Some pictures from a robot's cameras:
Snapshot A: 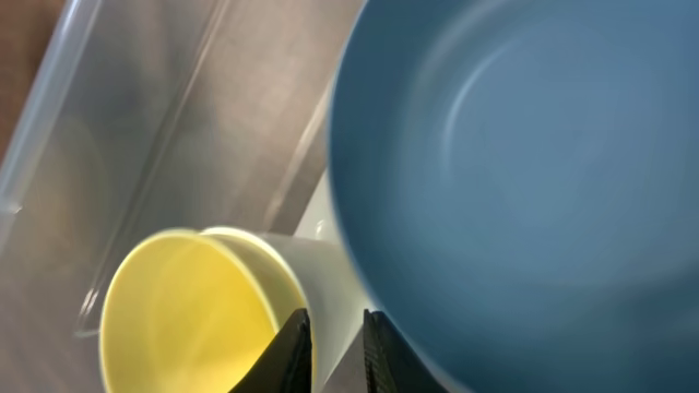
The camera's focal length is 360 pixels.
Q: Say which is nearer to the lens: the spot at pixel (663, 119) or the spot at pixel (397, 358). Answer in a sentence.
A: I'd say the spot at pixel (397, 358).
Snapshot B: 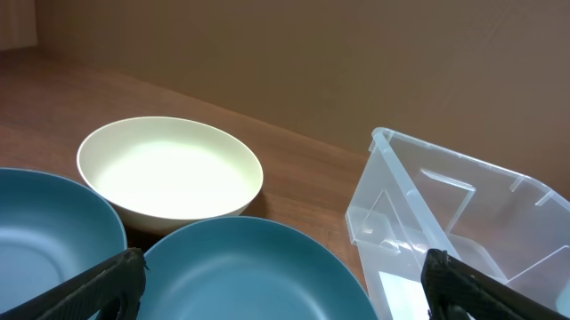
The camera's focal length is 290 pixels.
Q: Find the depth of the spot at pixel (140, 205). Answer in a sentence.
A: The camera is 32.3cm from the spot at pixel (140, 205).
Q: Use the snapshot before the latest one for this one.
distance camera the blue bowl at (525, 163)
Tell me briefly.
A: Looks like 17.0cm.
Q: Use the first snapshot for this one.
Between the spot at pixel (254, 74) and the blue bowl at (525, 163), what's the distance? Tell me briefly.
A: Approximately 17.3cm.
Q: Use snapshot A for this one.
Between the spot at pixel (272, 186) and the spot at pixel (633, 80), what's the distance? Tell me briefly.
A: About 19.3cm apart.
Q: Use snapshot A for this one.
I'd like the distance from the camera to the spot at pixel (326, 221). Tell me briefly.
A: 21.3cm.
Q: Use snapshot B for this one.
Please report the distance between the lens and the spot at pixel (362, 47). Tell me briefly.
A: Roughly 52.9cm.
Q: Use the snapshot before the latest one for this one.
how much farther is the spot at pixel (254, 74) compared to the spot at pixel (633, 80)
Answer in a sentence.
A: The spot at pixel (254, 74) sits 7.8cm further back.
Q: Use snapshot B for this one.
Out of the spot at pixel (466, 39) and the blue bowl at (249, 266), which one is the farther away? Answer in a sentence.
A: The spot at pixel (466, 39) is further away.
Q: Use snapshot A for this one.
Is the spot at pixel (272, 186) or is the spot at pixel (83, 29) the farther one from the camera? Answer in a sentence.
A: The spot at pixel (83, 29) is further away.
